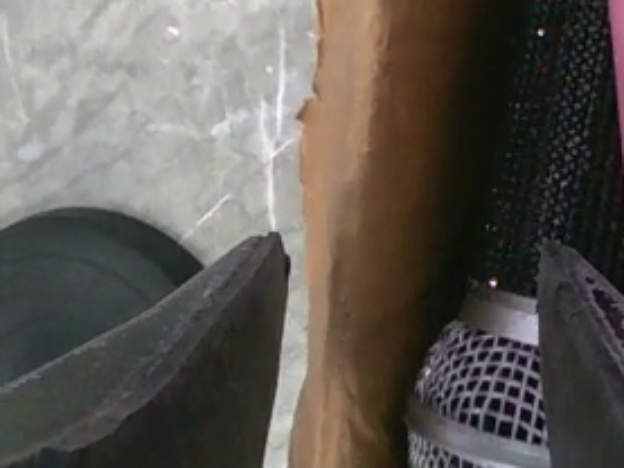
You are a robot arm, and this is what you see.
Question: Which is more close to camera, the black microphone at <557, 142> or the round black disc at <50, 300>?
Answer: the black microphone

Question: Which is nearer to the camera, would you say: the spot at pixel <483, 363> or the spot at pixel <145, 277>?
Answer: the spot at pixel <483, 363>

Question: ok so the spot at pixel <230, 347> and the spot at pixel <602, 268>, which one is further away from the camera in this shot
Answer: the spot at pixel <602, 268>

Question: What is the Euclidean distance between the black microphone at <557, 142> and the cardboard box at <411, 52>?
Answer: 28 millimetres

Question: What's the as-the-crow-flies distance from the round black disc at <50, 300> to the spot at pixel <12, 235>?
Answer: 25 millimetres

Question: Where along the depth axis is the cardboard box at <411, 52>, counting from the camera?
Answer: 154 millimetres

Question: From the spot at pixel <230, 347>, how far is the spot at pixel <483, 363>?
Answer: 59 millimetres

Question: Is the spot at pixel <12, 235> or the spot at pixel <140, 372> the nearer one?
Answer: the spot at pixel <140, 372>

